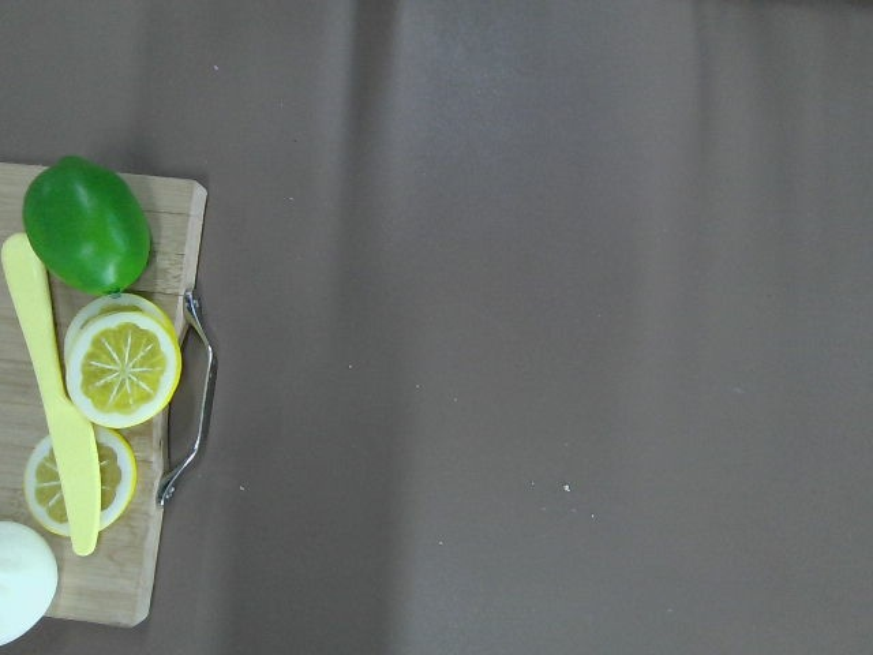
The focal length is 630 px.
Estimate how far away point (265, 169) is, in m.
0.364
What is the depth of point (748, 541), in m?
0.338
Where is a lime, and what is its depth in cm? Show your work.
Position in the image: (86, 224)
Opposite edges: (48, 168), (127, 287)
Size in pixels = √((127 − 48)² + (287 − 168)²) = 143 px
Real size ≈ 6.8 cm
Depth = focal length × real size ÷ size in pixels = 630 × 6.8 ÷ 143 = 30.0 cm
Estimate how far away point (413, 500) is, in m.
0.343
